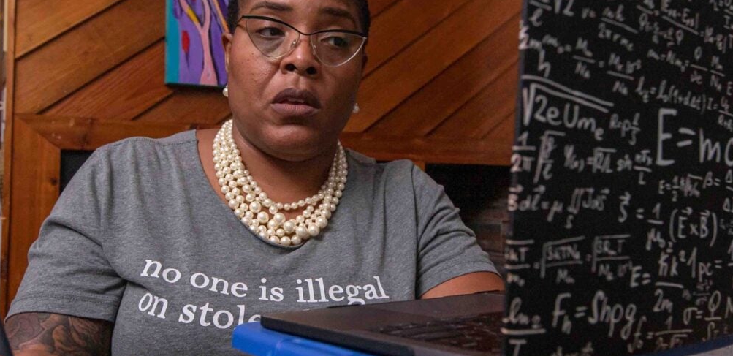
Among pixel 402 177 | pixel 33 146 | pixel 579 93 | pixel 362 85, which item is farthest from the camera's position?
pixel 362 85

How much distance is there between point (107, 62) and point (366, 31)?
2.92 ft

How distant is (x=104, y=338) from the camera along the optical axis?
904mm

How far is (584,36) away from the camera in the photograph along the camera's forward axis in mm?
394

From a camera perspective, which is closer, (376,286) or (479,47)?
(376,286)

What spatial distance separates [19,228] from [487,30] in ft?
4.98

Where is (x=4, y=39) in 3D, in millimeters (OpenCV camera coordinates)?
(-868, -330, 1660)

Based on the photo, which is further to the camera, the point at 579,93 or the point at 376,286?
the point at 376,286

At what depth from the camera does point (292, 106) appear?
0.98m

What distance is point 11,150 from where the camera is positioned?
5.26ft

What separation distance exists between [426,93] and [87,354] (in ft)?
5.05

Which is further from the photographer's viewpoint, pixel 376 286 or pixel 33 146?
pixel 33 146

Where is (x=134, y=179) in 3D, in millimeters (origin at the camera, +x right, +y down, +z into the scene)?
(-320, 2, 982)

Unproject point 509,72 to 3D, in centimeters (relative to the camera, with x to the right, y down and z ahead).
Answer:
(46, -34, 239)

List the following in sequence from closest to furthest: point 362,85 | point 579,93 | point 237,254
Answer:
point 579,93 → point 237,254 → point 362,85

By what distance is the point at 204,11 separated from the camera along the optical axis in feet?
6.03

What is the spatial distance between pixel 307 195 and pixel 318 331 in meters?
0.59

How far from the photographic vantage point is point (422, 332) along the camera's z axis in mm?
479

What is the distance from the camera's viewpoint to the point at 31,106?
5.35 ft

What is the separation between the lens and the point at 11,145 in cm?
160

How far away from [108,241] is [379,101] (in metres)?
1.31

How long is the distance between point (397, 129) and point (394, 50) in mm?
235

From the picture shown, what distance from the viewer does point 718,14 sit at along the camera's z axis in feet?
1.57
